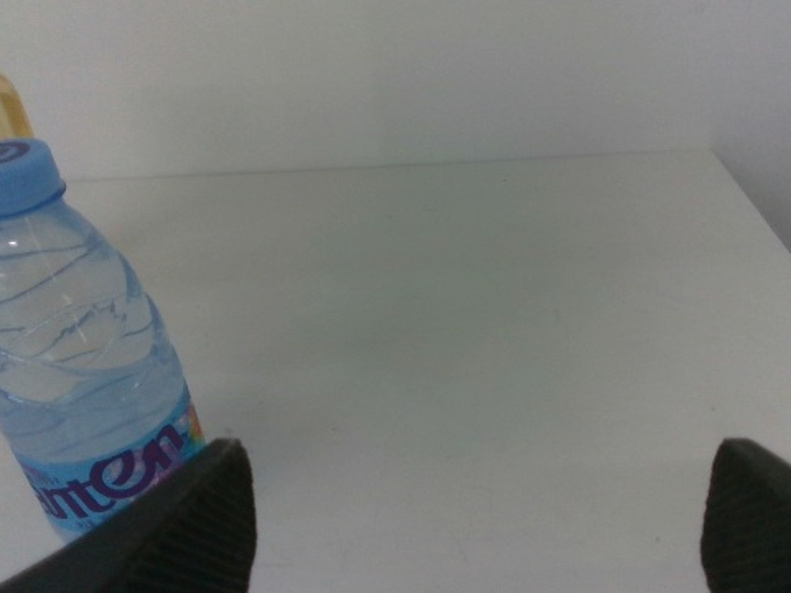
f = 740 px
Operator: depth of the bottle at x=83, y=381
1) 9.9 in
2) 15.2 in
Robot: 1
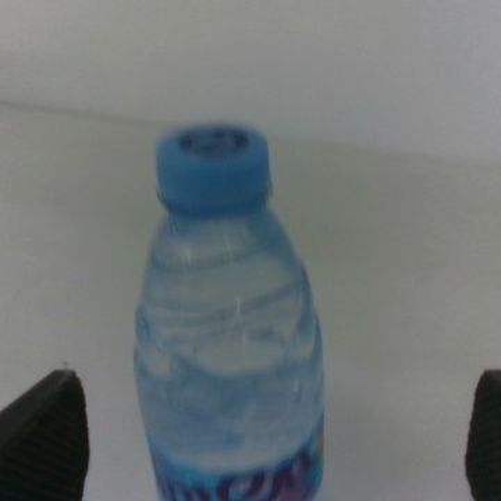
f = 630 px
Operator: depth of the bottle
1) 7.2 in
2) 3.9 in
Robot: 1
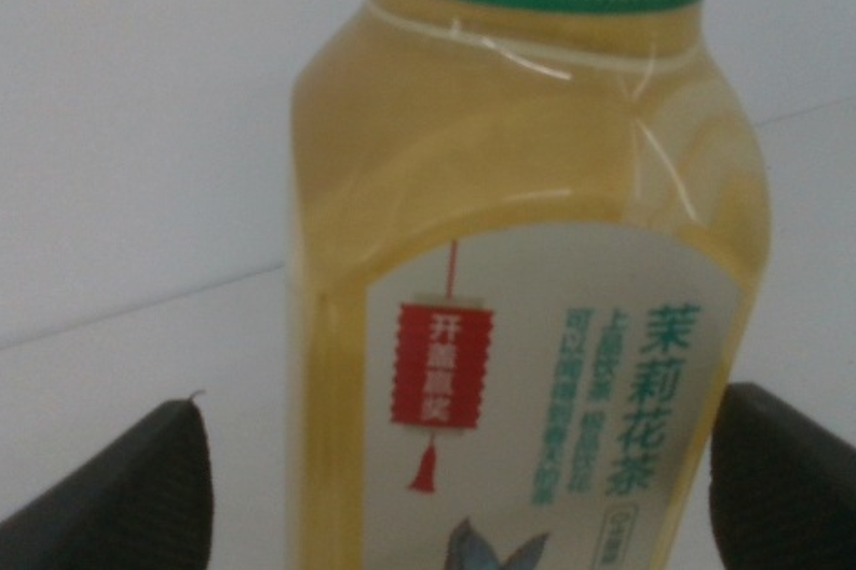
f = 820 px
Operator: depth of the bottle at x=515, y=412
1) 4.1 in
2) 2.8 in
Robot: 1
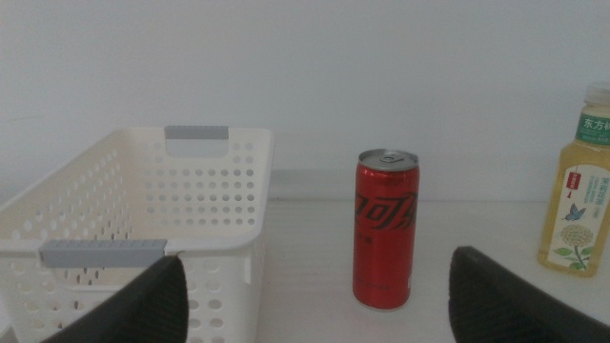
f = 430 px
Operator: depth of the bottle
1) 17.8 in
2) 3.8 in
3) 10.6 in
4) 6.3 in
Robot: 1
